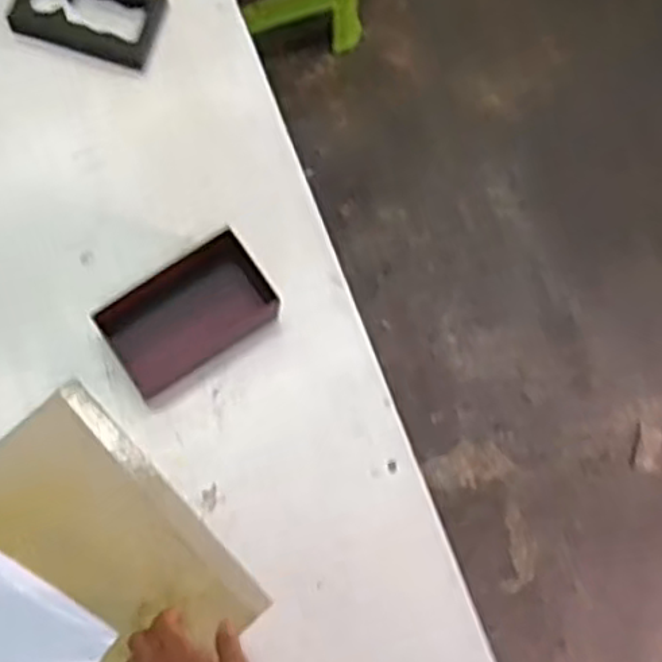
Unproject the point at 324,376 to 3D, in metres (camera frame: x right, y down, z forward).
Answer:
(-0.008, 0.045, 0.824)

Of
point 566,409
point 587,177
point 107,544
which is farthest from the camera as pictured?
point 587,177

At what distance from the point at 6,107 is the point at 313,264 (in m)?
0.36

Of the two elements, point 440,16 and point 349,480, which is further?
point 440,16

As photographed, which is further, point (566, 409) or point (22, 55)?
point (566, 409)

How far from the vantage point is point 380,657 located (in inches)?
29.67

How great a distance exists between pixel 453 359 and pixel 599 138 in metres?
0.57

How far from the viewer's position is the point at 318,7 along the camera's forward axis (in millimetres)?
1653

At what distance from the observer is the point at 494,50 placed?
6.065ft

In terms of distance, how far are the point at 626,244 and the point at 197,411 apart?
1.14m

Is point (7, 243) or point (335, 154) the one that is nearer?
point (7, 243)

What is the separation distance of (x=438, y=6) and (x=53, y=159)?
4.107 feet

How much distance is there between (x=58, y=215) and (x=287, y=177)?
235mm

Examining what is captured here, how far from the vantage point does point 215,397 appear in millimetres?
807

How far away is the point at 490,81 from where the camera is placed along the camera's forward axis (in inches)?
72.11

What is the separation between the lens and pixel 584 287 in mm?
1668

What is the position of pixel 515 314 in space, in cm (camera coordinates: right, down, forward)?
(33.3, -2.4, 162.2)

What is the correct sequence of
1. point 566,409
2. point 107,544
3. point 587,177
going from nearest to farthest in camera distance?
point 107,544
point 566,409
point 587,177

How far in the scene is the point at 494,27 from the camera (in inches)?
73.00

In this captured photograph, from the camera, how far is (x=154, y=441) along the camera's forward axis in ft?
2.57

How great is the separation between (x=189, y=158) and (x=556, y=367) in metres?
0.93

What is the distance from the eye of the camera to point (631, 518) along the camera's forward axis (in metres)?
1.52

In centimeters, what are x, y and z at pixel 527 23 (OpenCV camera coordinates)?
(38.3, -60.6, 183.7)
